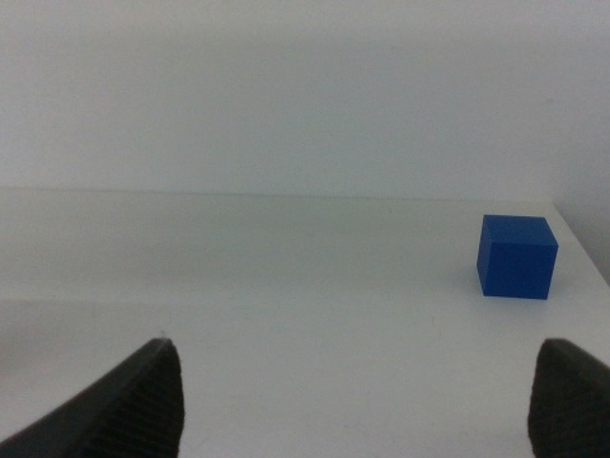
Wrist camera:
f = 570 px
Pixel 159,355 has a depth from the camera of 10.6 centimetres.
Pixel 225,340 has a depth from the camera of 42.3 centimetres.
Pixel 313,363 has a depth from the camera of 40.0 centimetres.
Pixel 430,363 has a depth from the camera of 40.1 centimetres.
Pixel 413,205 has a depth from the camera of 63.8 centimetres.
